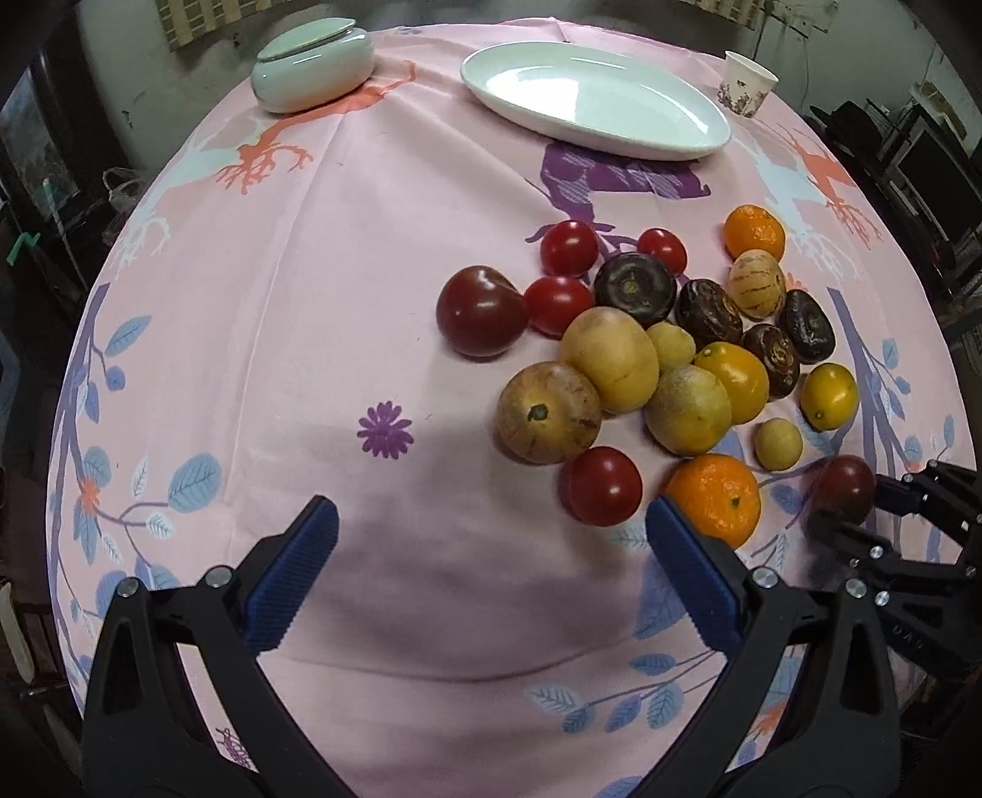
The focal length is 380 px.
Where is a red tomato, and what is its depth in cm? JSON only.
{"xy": [571, 250], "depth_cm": 17.9}
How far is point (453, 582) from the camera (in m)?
0.138
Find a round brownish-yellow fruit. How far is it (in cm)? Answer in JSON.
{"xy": [605, 344], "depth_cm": 13.7}
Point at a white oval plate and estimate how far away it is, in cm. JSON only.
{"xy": [591, 98], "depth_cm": 27.6}
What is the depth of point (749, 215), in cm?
18.5
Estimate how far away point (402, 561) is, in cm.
14.1
